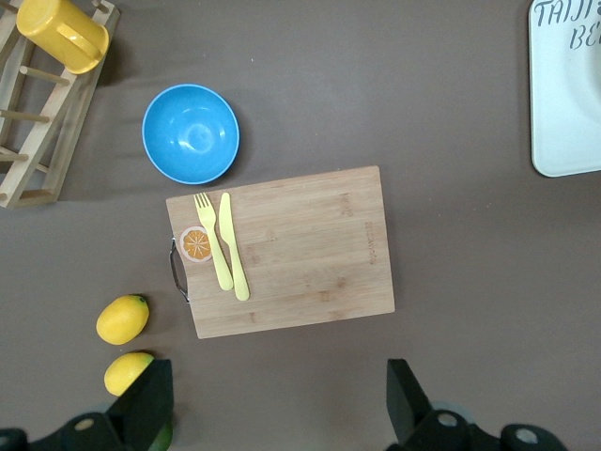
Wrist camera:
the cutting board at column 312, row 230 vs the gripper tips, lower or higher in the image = Higher.
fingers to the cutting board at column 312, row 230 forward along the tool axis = 16.0 in.
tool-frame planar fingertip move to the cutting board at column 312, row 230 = 0.9 in to the right / 1.0 in up.
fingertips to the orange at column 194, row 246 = 17.2 in.
